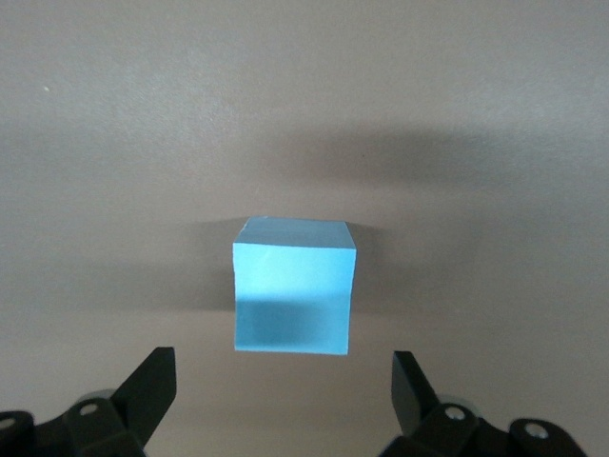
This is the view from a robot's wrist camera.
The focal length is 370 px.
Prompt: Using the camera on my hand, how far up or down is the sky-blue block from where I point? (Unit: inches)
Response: up: 1.8 in

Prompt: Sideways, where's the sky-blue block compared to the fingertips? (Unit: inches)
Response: right: 0.2 in

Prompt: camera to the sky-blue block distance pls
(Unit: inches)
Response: 7.0 in

